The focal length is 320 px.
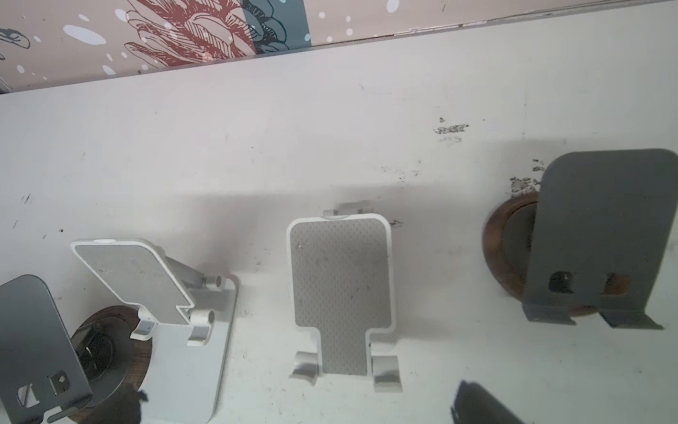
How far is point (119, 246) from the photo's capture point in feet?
0.601

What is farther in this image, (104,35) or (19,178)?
(104,35)

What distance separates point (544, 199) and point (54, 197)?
525mm

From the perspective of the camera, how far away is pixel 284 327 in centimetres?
26.9

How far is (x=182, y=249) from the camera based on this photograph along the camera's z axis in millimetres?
319

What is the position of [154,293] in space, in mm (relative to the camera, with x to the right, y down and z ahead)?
(-131, 54, 213)

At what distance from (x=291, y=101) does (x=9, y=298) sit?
1.045 ft

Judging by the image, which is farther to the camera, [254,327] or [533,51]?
[533,51]

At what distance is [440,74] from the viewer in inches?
14.84

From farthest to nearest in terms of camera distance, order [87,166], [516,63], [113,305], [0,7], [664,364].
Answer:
[0,7]
[87,166]
[516,63]
[113,305]
[664,364]

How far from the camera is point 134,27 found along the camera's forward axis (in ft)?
1.516

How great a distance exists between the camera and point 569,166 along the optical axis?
20.3 centimetres

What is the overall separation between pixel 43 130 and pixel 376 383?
0.592 meters

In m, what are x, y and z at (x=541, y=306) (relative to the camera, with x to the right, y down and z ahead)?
(0.131, 0.058, 0.230)

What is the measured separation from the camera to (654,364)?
0.231 metres

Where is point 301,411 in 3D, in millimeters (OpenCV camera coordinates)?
(-29, 140, 239)

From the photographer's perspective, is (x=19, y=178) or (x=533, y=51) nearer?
(x=533, y=51)

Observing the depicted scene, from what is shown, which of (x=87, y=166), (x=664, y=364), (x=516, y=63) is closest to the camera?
(x=664, y=364)

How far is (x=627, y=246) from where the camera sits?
21.3 cm

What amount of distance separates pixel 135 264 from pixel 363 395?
18.2 cm

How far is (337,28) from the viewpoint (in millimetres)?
451

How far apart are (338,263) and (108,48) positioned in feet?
1.818

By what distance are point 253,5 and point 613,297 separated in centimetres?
47.5
